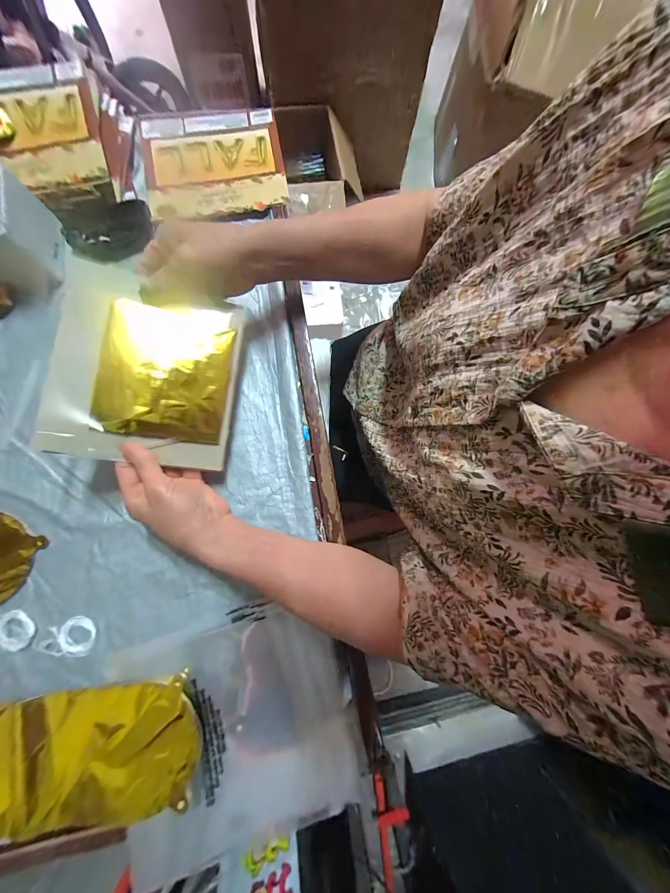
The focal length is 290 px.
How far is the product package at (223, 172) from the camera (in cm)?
41.4
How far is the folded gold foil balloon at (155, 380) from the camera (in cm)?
30.6
